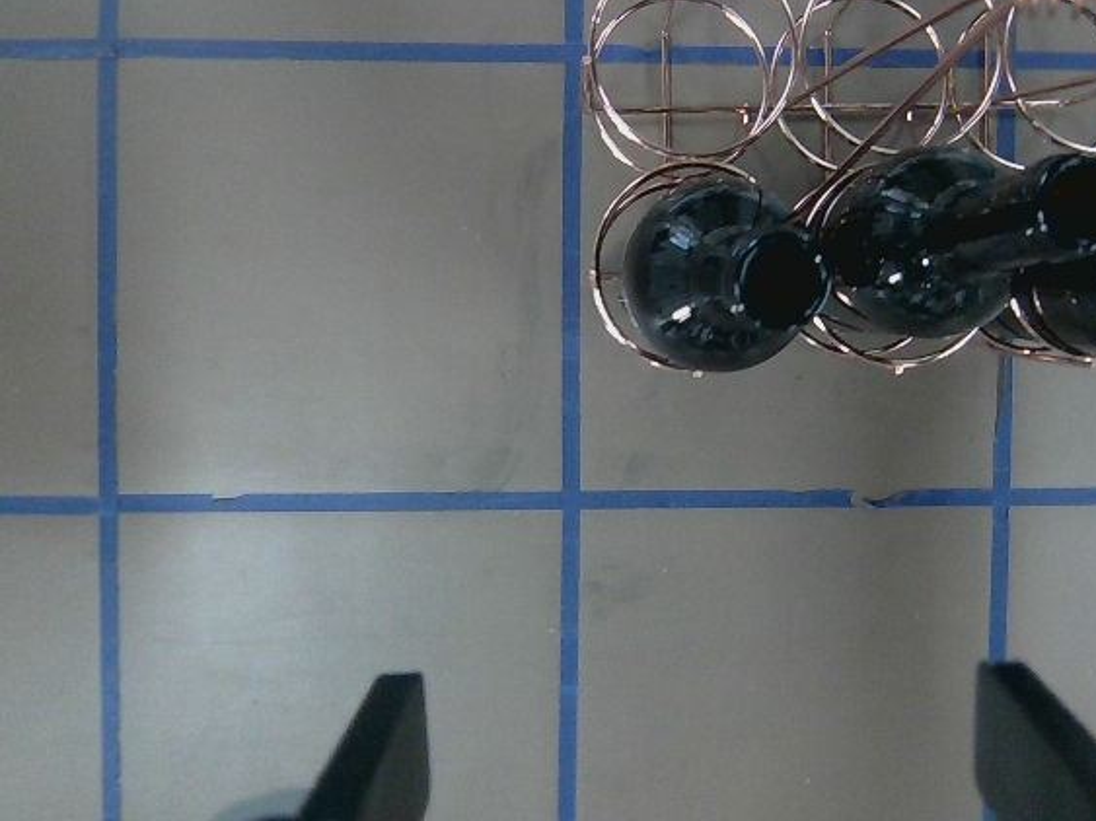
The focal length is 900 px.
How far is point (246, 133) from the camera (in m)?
0.47
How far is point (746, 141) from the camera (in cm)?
46.1
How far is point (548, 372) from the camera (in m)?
0.49
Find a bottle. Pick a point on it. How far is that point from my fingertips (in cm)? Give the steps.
Where the fingertips would meet: pixel (695, 686), depth ≈ 16.0 cm
Bottle: pixel (931, 236), depth ≈ 30.6 cm
Forward = object depth − fingertip depth = 30.6 − 16.0 = 14.6 cm
Right of the fingertips ≈ 9.0 cm
Down from the fingertips ≈ -9.8 cm
Total distance = √(forward² + right² + down²) = √(14.6² + 9.0² + (-9.8)²) = 19.8 cm
